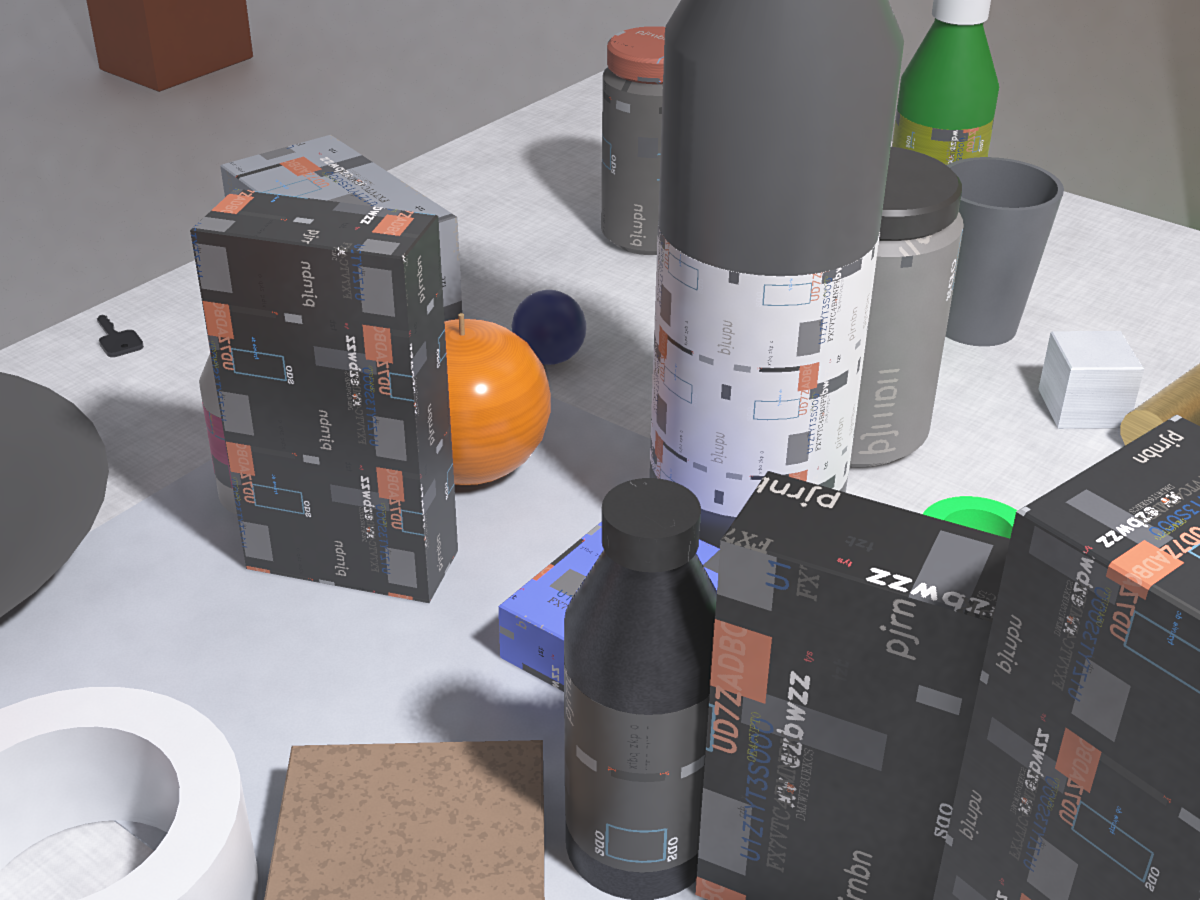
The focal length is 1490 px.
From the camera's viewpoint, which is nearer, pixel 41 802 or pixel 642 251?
pixel 41 802

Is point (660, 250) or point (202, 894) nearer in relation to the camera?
point (202, 894)

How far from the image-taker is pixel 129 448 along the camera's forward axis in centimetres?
73.6

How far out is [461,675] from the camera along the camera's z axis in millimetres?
605

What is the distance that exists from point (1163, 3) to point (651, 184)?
2.872 m

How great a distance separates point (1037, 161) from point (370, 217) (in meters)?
2.272

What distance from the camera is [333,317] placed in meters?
0.568

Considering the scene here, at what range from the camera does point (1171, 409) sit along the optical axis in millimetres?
725

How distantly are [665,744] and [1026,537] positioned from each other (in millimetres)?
160

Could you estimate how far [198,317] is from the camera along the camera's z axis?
2.757 feet

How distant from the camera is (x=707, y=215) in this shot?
556mm

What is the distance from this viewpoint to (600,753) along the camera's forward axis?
48.0cm

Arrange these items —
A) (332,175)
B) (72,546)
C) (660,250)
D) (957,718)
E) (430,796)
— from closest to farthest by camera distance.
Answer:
(957,718) < (430,796) < (660,250) < (72,546) < (332,175)

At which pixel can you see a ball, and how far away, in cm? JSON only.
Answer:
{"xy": [550, 325], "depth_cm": 77.6}

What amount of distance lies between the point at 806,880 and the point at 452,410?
27.2 centimetres

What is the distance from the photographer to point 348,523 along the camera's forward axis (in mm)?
626

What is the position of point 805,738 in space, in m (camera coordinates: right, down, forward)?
(0.062, 0.088, 0.453)

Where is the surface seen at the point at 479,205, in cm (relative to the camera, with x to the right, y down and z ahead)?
(-7.7, -15.7, 95.9)
